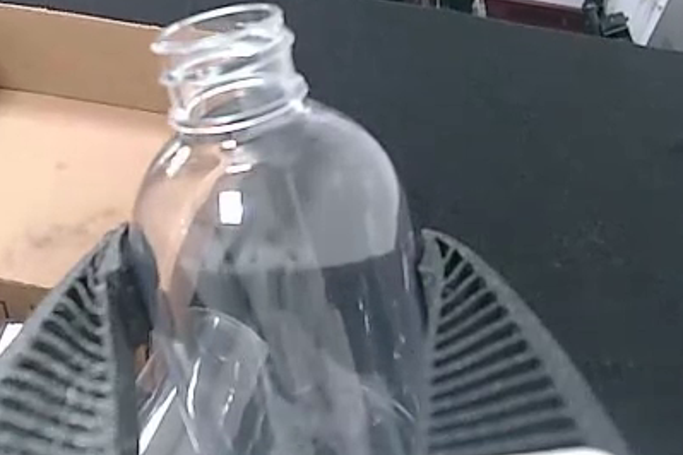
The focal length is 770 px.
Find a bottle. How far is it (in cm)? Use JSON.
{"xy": [274, 223], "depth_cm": 11.0}
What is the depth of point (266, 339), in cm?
11.3
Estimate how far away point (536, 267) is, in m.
0.333
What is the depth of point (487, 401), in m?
0.090
